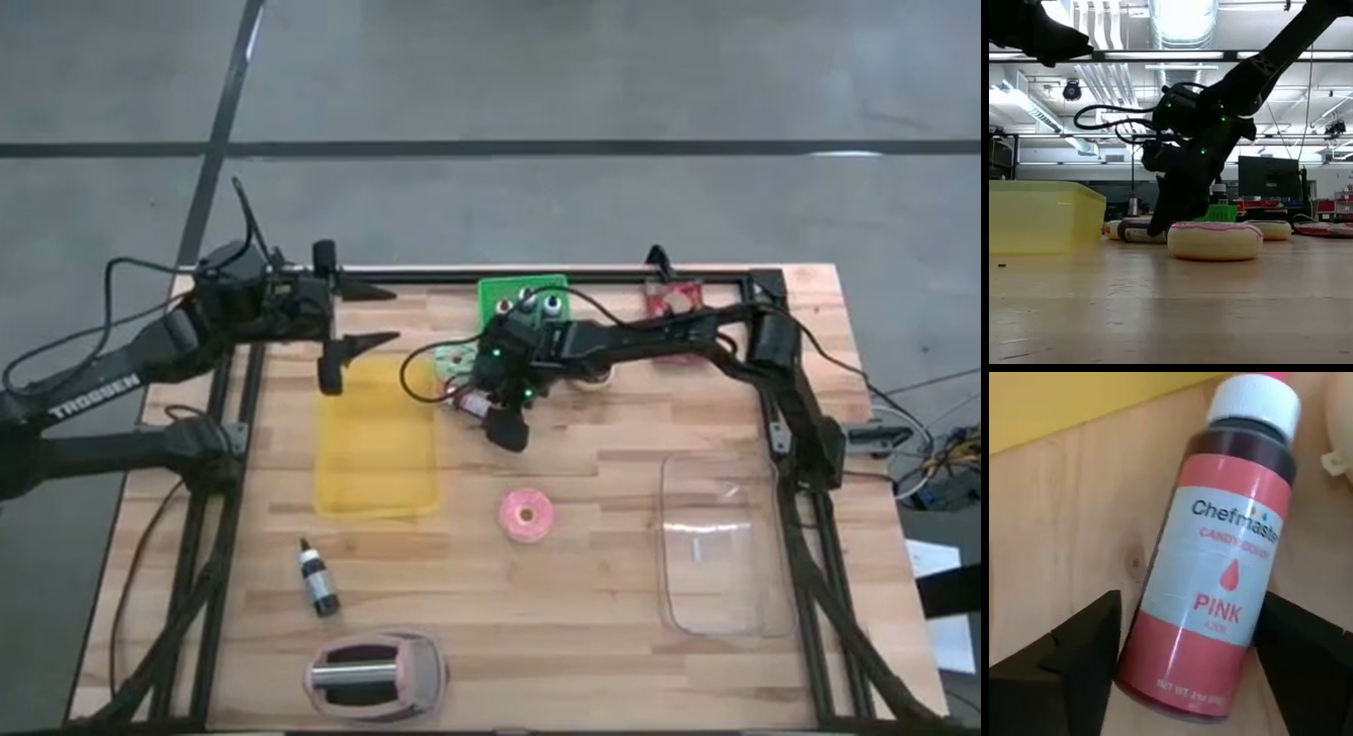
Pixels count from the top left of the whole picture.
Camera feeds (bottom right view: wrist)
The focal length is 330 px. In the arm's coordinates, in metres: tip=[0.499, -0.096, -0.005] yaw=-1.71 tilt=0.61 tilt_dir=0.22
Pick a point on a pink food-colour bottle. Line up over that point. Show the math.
Pink food-colour bottle: at (1210, 569)
Going straight down, the gripper lands at: (1193, 606)
Offset right in the picture ≈ 0.009 m
Offset up in the picture ≈ 0.007 m
Picture right, in the arm's axes = (cos(yaw), sin(yaw)) = (cos(-1.71), sin(-1.71)) = (-0.139, -0.990)
Picture up, in the arm's axes = (-sin(yaw), cos(yaw)) = (0.990, -0.139)
Move = offset right × picture right + offset up × picture up = 0.009 × (-0.139, -0.990) + 0.007 × (0.990, -0.139) = (0.006, -0.010) m
New position = tip + move = (0.499, -0.096) + (0.006, -0.010) = (0.505, -0.106) m
Length of the move = √(0.006² + (-0.010)²) = 0.012 m
Already lined up (within 0.02 m)? 0.012 < 0.02, so yes
